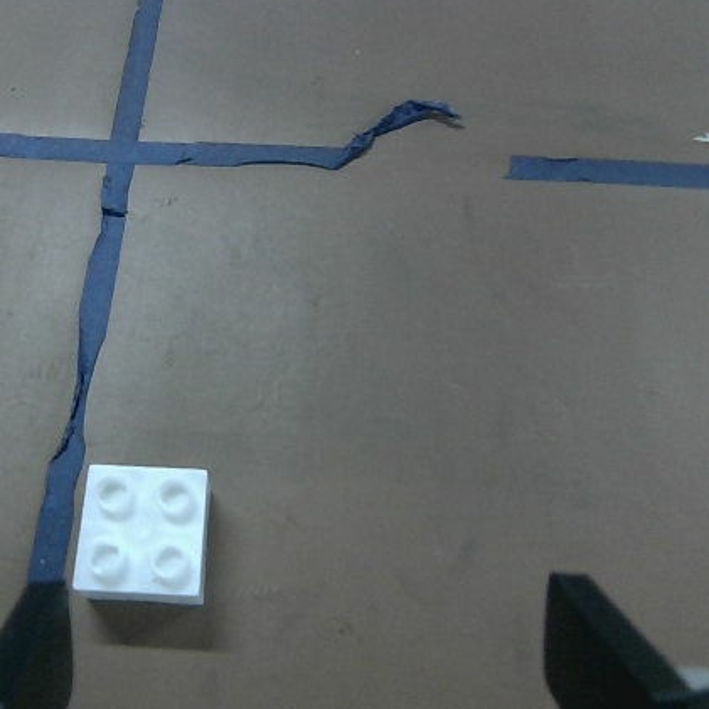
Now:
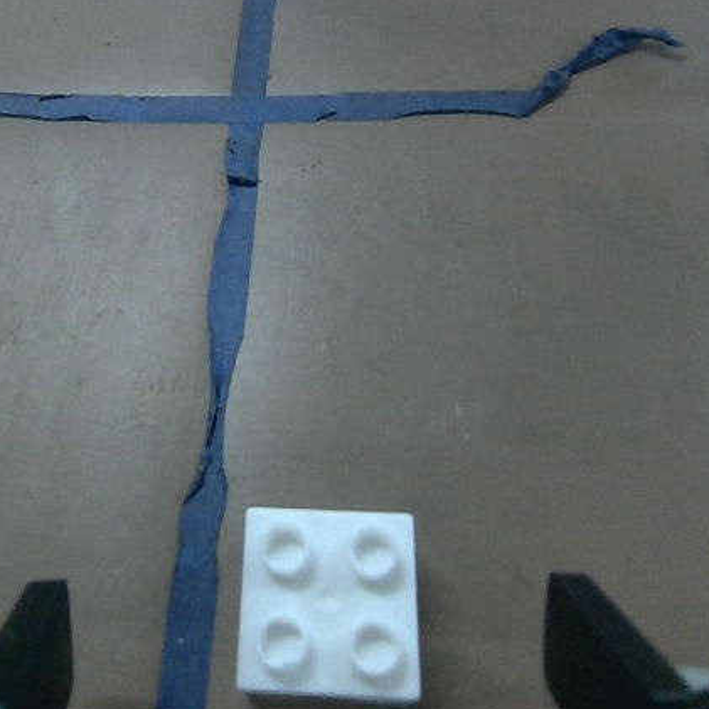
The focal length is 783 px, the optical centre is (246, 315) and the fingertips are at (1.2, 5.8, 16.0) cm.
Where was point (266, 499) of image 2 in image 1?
[113, 459]
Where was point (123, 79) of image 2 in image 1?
[23, 121]
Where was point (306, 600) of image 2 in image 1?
[126, 529]
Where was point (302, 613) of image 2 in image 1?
[121, 538]
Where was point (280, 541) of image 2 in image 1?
[110, 488]
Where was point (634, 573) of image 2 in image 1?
[371, 514]
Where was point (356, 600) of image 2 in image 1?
[160, 529]
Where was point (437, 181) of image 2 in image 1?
[264, 218]
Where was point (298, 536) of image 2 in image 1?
[124, 484]
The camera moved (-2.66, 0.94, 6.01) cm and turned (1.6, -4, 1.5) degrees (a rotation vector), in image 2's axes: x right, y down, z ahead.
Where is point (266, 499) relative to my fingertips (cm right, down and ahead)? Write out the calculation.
Same point in image 1: (113, 459)
Lens distortion: small
Corrected for the turn = (113, 459) rotated by (-1.6, 4, -1.5) degrees = (172, 483)
Disparity in x = 172 − 266 = -94 px
Pixels from centre = 172 − 246 = -74 px
Depth = (focal length × move right − pixels from centre × move ahead) / disparity = (783 × (-2.66) − (-74) × 6.01) / (-94) = (-2082.78 − (-444.74)) / (-94) = -1638.04 / (-94) = 17.4 cm
Right of the camera = (x − centre x) × depth / focal length = (266 − 246) × 17.4 / 783 = 0.4 cm
Down from the camera = (y − centre y) × depth / focal length = (499 − 315) × 17.4 / 783 = 4.1 cm
Offset = (right, down, depth) − fingertips = (0.4, 4.1, 17.4) − (1.2, 5.8, 16.0) = (-0.8, -1.7, 1.4) cm
Is that point where the fingertips would close? no
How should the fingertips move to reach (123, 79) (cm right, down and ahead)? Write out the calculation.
Same point in image 1: (23, 121)
Lens distortion: small
Corrected for the turn = (23, 121) rotated by (-1.6, 4, -1.5) degrees = (78, 152)
Disparity in y = 152 − 79 = 73 px
Pixels from centre = 152 − 315 = -163 px
Depth = (focal length × move down − pixels from centre × move ahead) / disparity = (783 × 0.94 − (-163) × 6.01) / 73 = (736.02 − (-979.63)) / 73 = 1715.65 / 73 = 23.5 cm
Right of the camera = (x − centre x) × depth / focal length = (123 − 246) × 23.5 / 783 = -3.7 cm
Down from the camera = (y − centre y) × depth / focal length = (79 − 315) × 23.5 / 783 = -7.1 cm
Offset = (right, down, depth) − fingertips = (-3.7, -7.1, 23.5) − (1.2, 5.8, 16.0) = (-4.9, -12.9, 7.5) cm
Is that point where the fingertips would close? no
